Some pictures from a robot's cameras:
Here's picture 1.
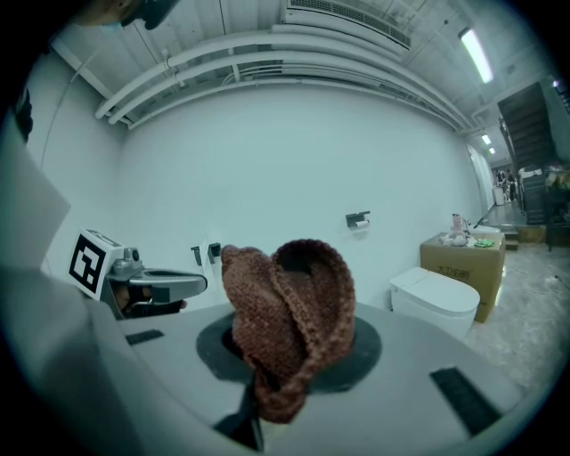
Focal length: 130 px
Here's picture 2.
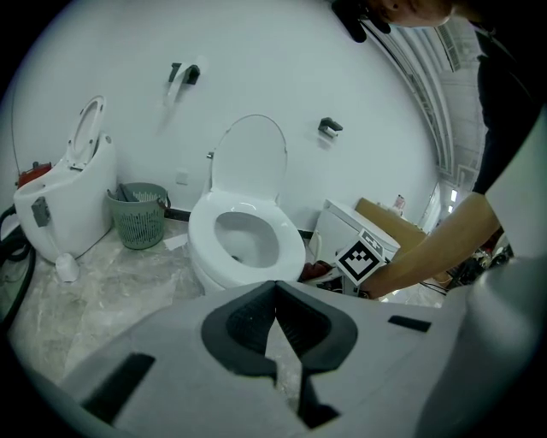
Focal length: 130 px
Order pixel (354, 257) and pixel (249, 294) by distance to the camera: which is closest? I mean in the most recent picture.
The nearer one is pixel (249, 294).
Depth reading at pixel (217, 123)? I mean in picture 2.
0.713 metres, roughly.
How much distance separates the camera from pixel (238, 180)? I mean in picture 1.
About 0.923 metres from the camera.
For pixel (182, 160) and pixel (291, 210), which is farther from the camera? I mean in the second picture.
It's pixel (291, 210).
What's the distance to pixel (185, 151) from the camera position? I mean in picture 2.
Approximately 0.734 metres.
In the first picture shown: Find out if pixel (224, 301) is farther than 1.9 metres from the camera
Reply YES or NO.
NO.
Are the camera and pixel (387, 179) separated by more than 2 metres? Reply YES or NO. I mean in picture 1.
NO.
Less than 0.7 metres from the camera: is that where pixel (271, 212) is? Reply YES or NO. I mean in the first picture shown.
NO.
